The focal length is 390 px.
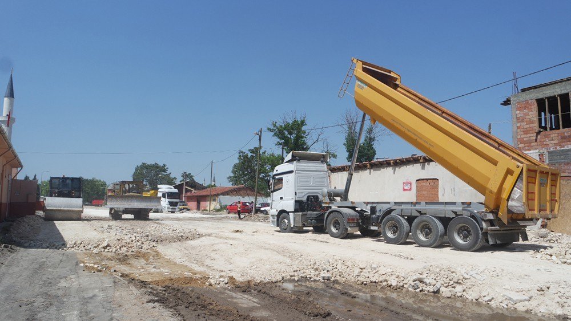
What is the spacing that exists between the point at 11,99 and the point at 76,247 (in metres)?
31.2

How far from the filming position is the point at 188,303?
6047 mm

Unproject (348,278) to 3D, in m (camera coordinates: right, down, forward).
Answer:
(1.30, 2.45, 8.17)

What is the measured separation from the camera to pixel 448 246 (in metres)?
11.8

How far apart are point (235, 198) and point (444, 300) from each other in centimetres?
5427

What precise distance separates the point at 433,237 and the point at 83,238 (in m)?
11.4

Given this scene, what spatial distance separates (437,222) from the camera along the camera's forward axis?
1141 centimetres

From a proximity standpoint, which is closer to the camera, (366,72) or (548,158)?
(366,72)

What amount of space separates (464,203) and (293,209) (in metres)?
7.46

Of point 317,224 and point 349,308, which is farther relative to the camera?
point 317,224

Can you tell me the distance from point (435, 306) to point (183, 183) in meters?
74.0

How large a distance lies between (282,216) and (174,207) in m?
32.3

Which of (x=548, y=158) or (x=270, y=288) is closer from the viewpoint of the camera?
(x=270, y=288)

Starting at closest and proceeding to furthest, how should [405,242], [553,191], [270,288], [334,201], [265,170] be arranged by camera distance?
[270,288] → [553,191] → [405,242] → [334,201] → [265,170]

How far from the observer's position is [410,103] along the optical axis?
12.1 m

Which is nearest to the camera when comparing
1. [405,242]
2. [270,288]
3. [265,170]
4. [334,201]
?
[270,288]

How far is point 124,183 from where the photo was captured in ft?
90.1

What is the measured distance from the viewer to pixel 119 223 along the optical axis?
21.5 m

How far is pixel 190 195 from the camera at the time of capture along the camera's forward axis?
225 feet

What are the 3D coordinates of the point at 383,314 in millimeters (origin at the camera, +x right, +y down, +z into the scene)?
(1459, 2284, 5832)

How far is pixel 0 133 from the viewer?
13.5 metres

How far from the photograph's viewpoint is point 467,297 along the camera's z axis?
22.0ft

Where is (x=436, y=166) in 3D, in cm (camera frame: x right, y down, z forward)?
(803, 33, 2092)
